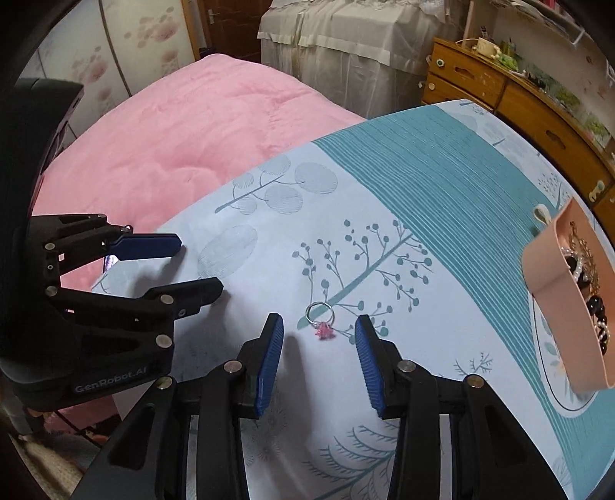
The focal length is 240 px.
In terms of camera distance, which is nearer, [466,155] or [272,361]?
[272,361]

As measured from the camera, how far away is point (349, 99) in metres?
1.081

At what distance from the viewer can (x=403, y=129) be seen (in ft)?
0.763

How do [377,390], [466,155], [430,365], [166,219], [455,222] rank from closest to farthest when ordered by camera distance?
[377,390] → [430,365] → [455,222] → [466,155] → [166,219]

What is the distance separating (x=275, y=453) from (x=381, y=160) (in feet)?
0.819

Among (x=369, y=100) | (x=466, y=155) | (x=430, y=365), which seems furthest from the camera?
(x=369, y=100)

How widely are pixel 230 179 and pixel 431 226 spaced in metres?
0.349

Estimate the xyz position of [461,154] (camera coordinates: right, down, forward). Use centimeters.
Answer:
(16.6, -12.7, 21.4)

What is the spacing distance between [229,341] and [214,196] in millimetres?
127

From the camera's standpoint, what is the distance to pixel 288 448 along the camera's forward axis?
105mm

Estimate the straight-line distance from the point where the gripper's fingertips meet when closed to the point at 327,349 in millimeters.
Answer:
15

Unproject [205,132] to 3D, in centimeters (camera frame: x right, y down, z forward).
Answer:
(-27.3, -32.1, 46.0)

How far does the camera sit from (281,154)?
0.213 meters

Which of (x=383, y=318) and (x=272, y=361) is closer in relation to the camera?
(x=272, y=361)

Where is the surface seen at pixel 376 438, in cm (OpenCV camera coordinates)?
(3.4, 10.1, 10.6)

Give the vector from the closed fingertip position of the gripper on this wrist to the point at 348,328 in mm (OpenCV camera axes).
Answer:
(17, 2, 9)

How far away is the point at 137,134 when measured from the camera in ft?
1.774

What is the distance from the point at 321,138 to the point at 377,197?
98 millimetres

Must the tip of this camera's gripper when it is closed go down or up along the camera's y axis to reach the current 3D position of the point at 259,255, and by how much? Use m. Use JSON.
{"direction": "up", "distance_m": 0.042}

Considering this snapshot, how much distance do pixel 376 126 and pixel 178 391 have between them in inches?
11.37

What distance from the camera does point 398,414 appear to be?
64mm

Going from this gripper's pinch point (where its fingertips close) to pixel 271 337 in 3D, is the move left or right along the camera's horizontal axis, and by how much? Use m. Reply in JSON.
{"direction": "left", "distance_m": 0.021}

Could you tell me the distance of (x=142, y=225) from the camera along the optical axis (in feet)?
1.154

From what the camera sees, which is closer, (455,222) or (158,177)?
(455,222)

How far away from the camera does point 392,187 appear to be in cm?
18.7

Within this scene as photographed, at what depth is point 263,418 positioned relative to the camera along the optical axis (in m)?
0.114

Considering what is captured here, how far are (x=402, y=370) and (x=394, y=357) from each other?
0.010 meters
